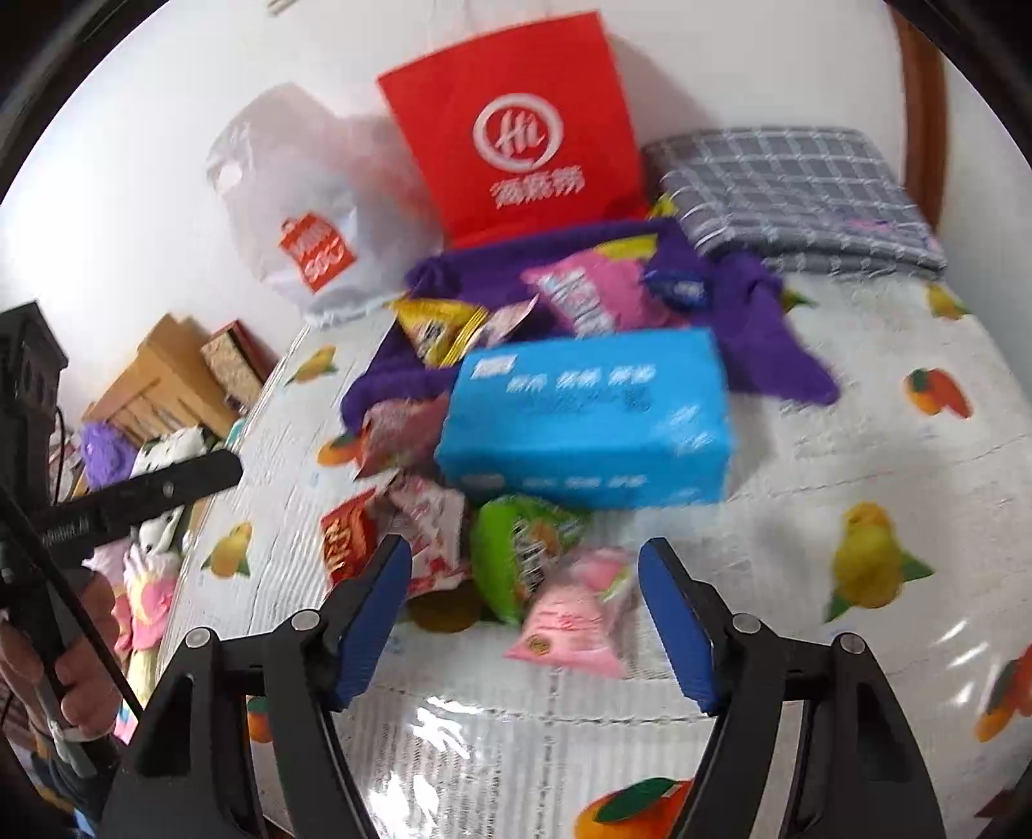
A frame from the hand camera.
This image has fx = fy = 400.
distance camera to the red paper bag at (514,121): 0.296 metres
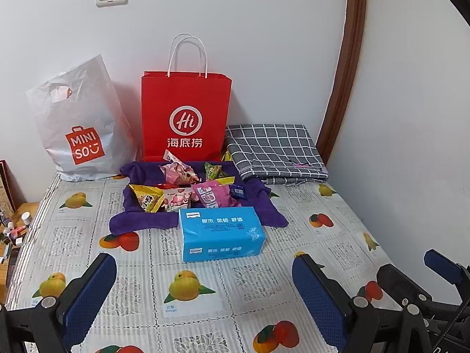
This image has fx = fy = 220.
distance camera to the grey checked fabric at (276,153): 0.674 metres
